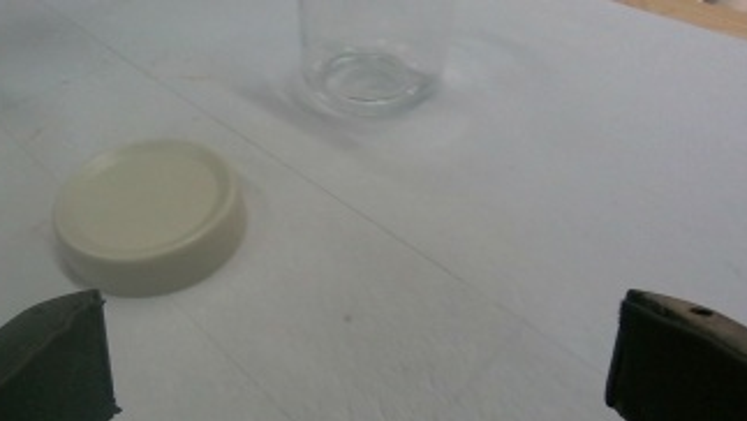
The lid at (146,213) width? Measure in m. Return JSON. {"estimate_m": 0.079}
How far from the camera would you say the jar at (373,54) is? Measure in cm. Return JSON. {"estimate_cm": 32.8}
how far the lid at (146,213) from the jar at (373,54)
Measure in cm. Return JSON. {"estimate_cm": 19.6}
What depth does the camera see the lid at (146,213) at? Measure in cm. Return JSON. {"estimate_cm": 21.7}
